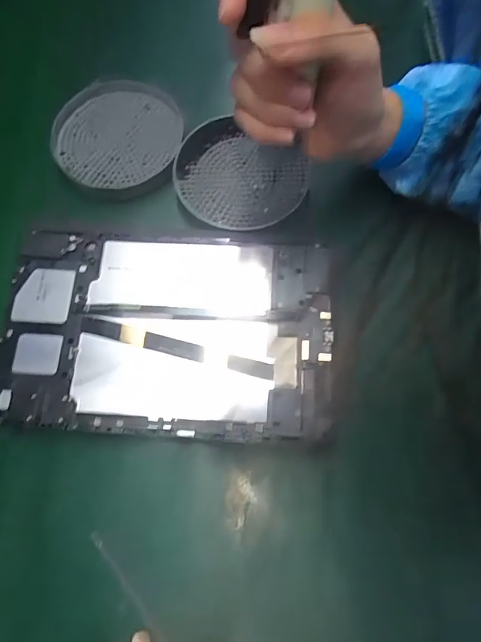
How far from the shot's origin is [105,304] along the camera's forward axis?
31.4 cm

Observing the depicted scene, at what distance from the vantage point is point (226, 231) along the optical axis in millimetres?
337

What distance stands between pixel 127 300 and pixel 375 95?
0.210 m

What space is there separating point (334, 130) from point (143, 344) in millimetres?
192

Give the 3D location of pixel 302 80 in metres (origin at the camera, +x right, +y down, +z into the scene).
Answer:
(0.033, -0.125, 0.223)

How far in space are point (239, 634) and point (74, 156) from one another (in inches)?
15.73

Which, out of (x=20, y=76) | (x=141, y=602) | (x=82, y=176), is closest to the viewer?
(x=141, y=602)

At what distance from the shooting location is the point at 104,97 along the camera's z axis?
39.3 cm

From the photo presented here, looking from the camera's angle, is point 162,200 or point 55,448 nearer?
point 55,448

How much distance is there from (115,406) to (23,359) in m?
0.077

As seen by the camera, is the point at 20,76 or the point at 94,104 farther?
the point at 20,76

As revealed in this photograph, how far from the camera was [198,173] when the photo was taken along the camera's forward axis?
369 millimetres

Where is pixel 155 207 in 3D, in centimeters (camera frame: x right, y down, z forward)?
(-7.3, -9.7, 36.5)

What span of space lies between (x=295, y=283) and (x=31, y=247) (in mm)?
206

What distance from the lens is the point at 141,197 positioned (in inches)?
14.30

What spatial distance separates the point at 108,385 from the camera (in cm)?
30.2

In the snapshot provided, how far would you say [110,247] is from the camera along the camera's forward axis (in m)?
0.331

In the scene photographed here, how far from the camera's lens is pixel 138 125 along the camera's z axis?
389 millimetres

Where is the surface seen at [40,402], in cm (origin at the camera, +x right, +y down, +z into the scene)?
(-13.8, 5.6, 29.6)

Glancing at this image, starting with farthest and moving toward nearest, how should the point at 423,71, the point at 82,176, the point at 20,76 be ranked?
the point at 20,76, the point at 82,176, the point at 423,71

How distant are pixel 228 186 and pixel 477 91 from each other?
7.49 inches

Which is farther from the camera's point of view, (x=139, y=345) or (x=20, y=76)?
(x=20, y=76)

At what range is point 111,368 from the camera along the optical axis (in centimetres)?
30.6
